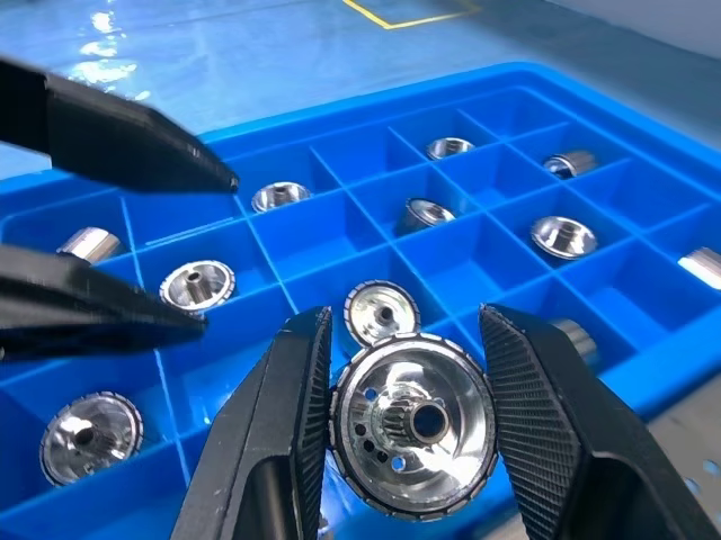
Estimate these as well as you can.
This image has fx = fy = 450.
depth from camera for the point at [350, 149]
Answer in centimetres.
27.3 cm, roughly.
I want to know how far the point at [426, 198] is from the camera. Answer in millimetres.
259 mm from the camera.
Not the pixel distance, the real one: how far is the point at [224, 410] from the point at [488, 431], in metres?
About 0.052 m apart.
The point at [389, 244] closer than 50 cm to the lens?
Yes
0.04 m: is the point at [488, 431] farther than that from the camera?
Yes
